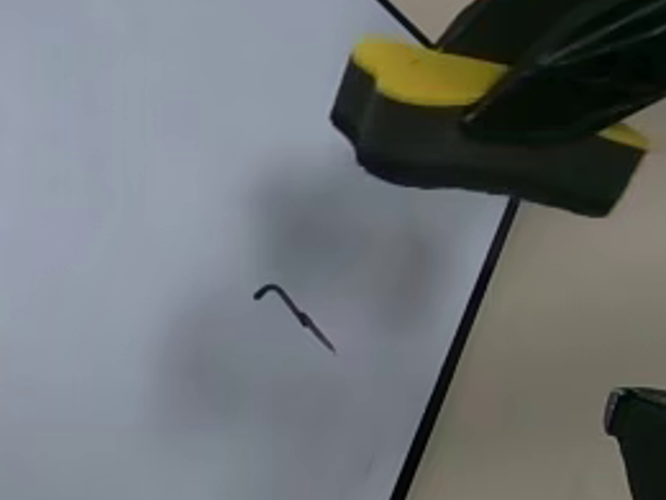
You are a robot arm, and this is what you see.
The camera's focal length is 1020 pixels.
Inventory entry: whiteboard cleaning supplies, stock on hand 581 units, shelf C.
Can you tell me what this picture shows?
A dark gripper with a black and yellow eraser is above a pale, black-edged board that has a small dark mark on it.
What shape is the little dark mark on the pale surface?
A slanted line with a hooked end
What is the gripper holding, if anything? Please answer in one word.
Eraser
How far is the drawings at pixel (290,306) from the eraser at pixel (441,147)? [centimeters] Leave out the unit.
10.4
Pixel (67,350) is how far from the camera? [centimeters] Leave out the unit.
25.2
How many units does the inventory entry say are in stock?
581 units
